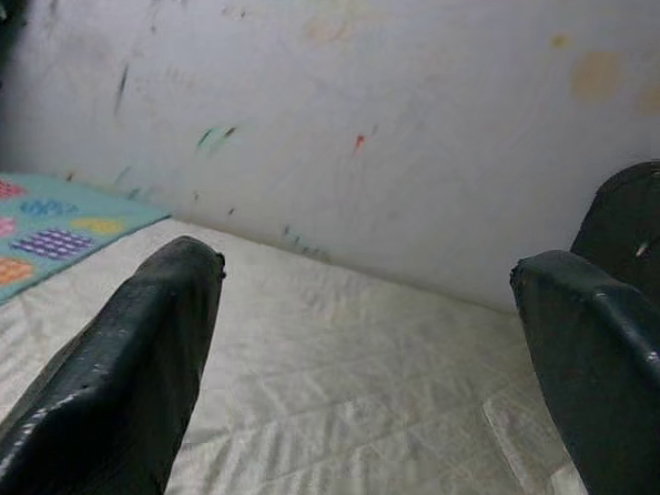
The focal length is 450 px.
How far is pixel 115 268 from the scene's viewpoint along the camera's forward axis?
3.391 ft

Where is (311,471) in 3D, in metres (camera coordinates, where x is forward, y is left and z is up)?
(0.649, 0.026, -0.318)

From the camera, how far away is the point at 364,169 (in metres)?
1.363

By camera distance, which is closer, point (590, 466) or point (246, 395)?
point (590, 466)

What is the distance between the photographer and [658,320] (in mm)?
68

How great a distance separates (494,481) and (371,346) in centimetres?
36.6

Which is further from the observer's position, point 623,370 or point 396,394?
point 396,394

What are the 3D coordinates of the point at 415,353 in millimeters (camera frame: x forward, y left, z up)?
(1043, -196, -243)

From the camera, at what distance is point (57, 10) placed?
1.296m

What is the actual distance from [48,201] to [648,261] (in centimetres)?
152.3

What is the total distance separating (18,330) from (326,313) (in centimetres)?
61.8

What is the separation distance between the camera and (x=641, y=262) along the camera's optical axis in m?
1.059

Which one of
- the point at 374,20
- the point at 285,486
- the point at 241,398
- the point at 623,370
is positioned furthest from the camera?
the point at 374,20

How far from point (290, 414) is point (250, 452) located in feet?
0.360

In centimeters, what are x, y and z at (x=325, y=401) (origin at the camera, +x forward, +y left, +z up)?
(80.0, 0.7, -27.0)

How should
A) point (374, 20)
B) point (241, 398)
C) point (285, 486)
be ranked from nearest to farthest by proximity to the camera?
point (285, 486)
point (241, 398)
point (374, 20)

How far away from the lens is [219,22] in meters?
1.275

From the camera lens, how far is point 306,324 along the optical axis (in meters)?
1.035

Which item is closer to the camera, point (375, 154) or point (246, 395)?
point (246, 395)

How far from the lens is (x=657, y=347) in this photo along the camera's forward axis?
0.063m

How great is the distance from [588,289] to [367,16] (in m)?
1.328

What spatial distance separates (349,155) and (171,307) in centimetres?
131.8

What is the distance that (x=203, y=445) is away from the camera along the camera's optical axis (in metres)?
0.638
